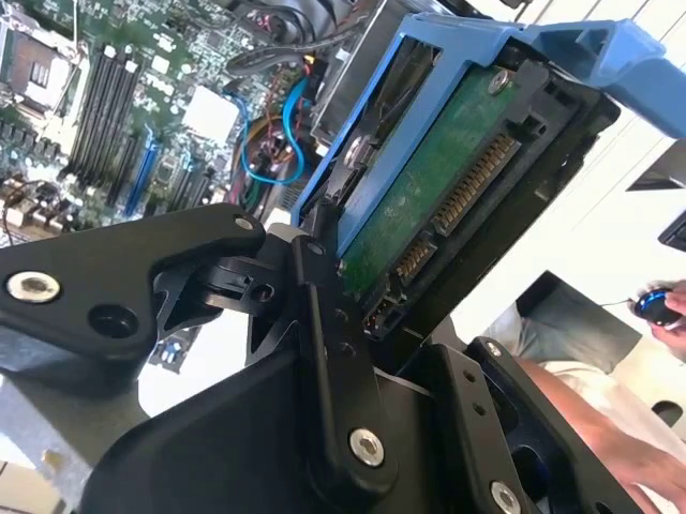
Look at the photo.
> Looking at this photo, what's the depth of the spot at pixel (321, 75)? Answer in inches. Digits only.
13.3
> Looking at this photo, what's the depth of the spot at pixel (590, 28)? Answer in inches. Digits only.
3.1
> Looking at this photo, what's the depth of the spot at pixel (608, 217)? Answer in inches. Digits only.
23.8
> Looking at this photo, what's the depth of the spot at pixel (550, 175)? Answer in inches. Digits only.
3.6
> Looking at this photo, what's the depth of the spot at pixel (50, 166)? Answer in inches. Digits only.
17.9
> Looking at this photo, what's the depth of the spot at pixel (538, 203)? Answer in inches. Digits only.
3.7
